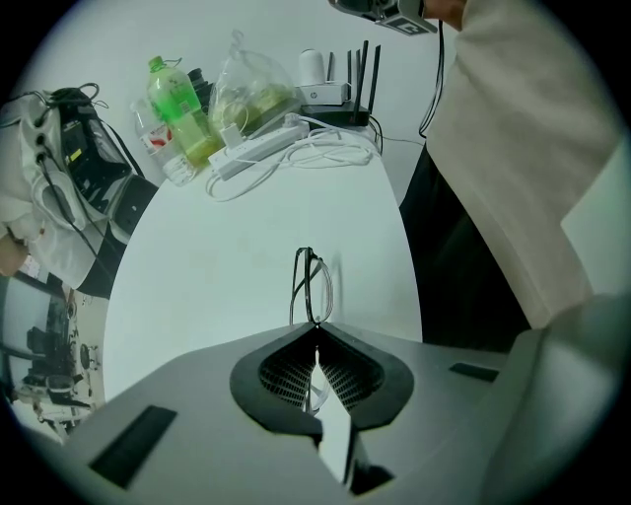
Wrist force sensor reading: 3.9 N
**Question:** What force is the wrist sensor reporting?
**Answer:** 3.9 N

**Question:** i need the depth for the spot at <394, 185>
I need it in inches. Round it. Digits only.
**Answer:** 33

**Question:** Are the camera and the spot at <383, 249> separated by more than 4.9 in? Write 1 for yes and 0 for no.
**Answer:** 1

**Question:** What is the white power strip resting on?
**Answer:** The power strip is resting on the white table.

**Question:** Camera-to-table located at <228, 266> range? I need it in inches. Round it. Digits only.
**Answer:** 7

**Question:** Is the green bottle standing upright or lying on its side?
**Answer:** The green bottle is standing upright.

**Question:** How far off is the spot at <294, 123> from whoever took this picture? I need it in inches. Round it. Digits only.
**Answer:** 11

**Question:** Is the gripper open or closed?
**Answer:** The gripper looks closed, with its tips together.

